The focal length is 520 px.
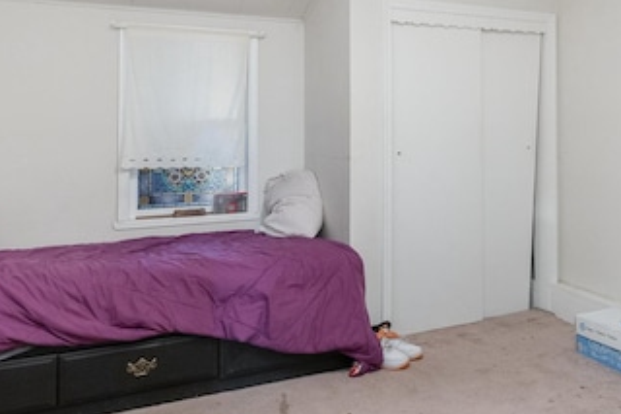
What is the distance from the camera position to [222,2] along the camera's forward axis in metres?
3.68

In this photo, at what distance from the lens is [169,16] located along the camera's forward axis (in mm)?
3784

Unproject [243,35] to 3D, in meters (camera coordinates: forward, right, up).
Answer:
(3.89, -0.45, 1.24)

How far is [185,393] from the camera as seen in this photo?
2.60 metres

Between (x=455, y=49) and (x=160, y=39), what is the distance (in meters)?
2.01

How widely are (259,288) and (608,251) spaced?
205 cm

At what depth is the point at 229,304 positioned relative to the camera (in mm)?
2588

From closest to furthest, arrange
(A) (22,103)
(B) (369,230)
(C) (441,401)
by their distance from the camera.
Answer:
(C) (441,401)
(B) (369,230)
(A) (22,103)

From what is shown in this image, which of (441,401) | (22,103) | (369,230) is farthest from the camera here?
(22,103)

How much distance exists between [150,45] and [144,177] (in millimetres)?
899

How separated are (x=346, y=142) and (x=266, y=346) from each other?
121 cm

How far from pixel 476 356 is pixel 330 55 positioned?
2.01 meters

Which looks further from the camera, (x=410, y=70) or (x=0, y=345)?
(x=410, y=70)

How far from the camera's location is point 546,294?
3.37 meters

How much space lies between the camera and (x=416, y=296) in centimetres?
319

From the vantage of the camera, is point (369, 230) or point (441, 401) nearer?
point (441, 401)

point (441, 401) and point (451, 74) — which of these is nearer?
point (441, 401)

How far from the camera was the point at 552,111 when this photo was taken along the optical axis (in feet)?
10.7

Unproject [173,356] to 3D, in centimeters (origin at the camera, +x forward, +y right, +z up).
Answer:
(255, -58, -66)

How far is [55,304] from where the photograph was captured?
2.45 m

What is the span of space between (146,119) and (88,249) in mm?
967

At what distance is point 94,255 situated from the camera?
9.94 feet

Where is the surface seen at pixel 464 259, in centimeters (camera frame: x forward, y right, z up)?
(325, 100, -34)
